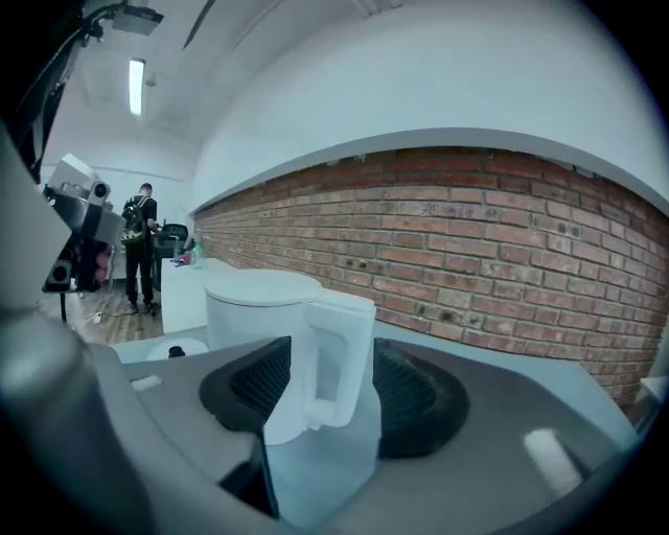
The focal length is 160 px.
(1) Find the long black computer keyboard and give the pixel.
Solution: This photo doesn't show any long black computer keyboard.
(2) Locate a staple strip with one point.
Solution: There isn't a staple strip in this view.
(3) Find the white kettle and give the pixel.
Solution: (260, 313)
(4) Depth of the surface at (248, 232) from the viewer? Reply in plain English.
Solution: That's 1128 mm.
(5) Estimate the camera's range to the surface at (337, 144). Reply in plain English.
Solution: The camera is 520 mm from the surface at (337, 144).
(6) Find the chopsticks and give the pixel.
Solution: I can't spot any chopsticks.
